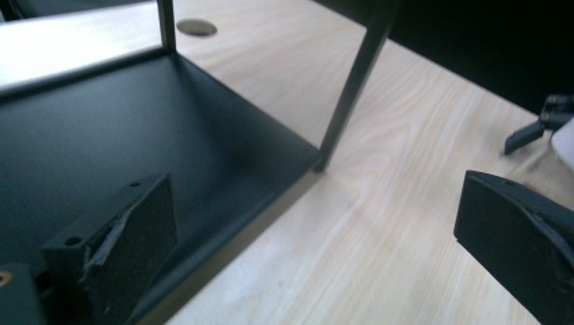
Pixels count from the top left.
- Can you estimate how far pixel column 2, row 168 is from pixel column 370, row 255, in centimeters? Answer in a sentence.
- The distance from pixel column 370, row 255 to pixel column 2, row 168 is 24.1 cm.
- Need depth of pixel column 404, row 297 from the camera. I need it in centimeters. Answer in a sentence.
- The range from the camera to pixel column 404, row 297 is 18.2 cm.
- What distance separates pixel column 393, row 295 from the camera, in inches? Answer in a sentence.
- Pixel column 393, row 295 is at a depth of 7.2 in.
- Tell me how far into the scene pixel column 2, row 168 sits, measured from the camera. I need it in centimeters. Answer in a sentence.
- Along the camera's viewing axis, pixel column 2, row 168 is 18.1 cm out.
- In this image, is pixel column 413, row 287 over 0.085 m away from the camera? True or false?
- true
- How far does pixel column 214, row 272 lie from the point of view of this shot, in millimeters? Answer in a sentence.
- The z-distance from the camera to pixel column 214, row 272 is 171 mm.
